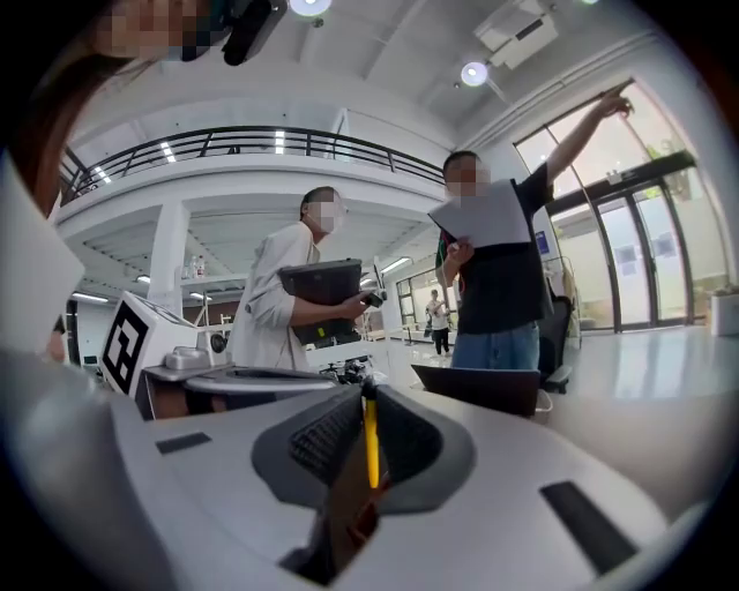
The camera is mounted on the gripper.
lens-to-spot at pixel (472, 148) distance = 3.14 m.
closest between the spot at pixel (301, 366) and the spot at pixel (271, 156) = The spot at pixel (301, 366).
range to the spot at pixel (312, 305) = 0.57 m.
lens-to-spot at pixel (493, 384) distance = 0.32 m.
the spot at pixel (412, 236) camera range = 3.17 m.
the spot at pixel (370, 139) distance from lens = 2.41 m.
